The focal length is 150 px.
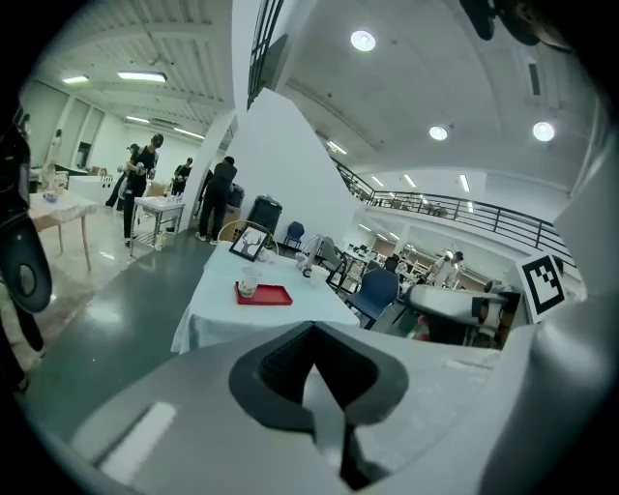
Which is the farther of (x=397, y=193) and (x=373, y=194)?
(x=373, y=194)

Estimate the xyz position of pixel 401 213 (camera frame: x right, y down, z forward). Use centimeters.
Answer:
(289.9, -115.7, 415.8)

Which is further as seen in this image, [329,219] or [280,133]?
[329,219]

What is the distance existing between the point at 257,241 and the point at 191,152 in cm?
492.0

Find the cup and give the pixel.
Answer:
(249,283)

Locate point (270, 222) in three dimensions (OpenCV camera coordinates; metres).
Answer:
(-0.817, -0.535, 2.856)

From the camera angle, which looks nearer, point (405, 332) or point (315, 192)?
point (405, 332)

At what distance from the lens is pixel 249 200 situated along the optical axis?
3.065 m

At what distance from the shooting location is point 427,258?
14.117 feet

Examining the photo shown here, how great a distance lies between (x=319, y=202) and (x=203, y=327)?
385.2cm

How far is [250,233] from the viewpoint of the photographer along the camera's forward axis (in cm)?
79.4

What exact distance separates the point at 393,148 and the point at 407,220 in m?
2.538

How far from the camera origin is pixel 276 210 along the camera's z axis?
2828mm

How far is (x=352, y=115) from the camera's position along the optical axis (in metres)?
3.694

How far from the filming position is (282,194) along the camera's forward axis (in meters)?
3.355

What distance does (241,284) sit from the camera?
0.430 meters

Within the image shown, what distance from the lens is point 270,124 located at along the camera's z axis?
2710 mm

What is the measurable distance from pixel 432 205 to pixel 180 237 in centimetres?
643.5
